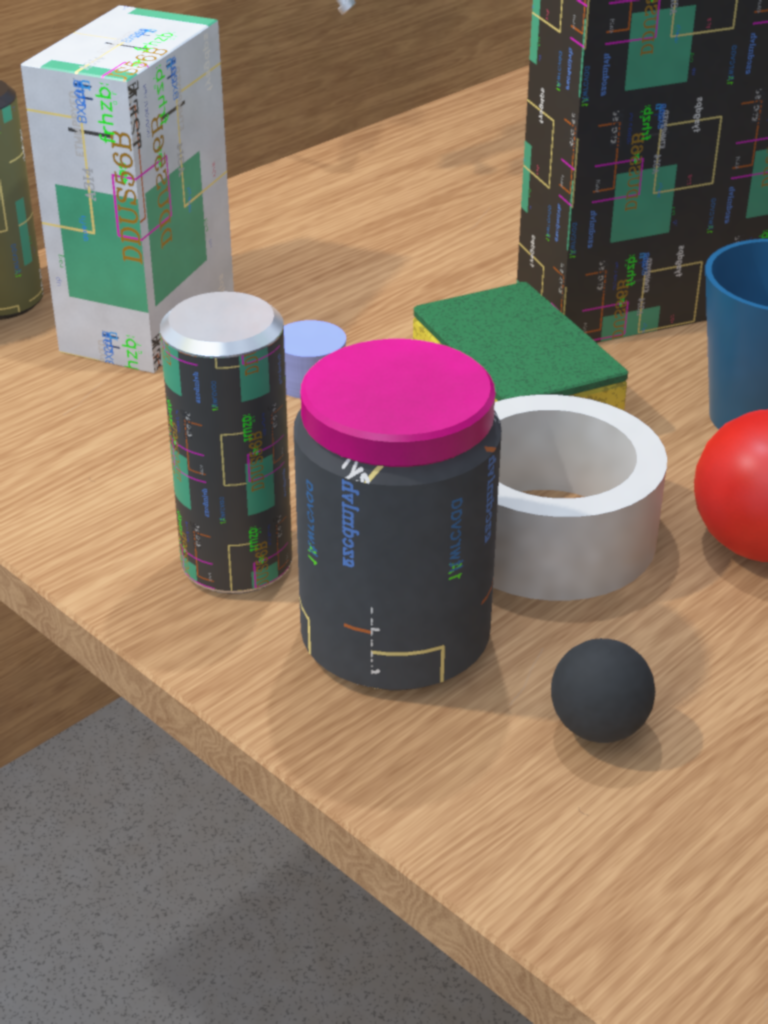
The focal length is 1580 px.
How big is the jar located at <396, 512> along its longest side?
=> 148 mm
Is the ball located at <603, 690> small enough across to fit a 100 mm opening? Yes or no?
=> yes
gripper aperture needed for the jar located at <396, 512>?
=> 83 mm
